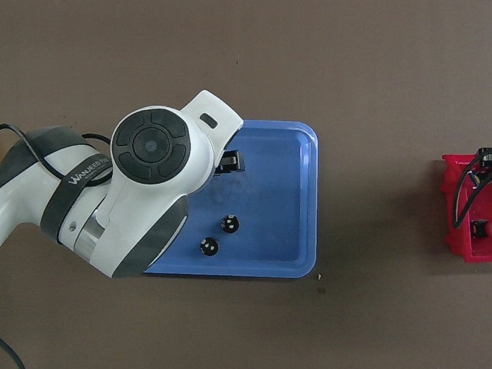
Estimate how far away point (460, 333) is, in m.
0.819
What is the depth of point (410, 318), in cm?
83.1
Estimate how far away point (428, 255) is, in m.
0.841
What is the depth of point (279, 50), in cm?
88.1
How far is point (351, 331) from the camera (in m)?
0.822
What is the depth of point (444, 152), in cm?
85.3
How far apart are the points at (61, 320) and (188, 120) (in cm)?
54.5
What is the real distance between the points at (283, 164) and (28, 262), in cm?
47.3
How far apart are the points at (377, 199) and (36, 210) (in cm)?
58.4
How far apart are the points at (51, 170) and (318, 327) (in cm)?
55.5
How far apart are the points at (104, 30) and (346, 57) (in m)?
0.443
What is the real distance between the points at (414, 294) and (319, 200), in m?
0.230
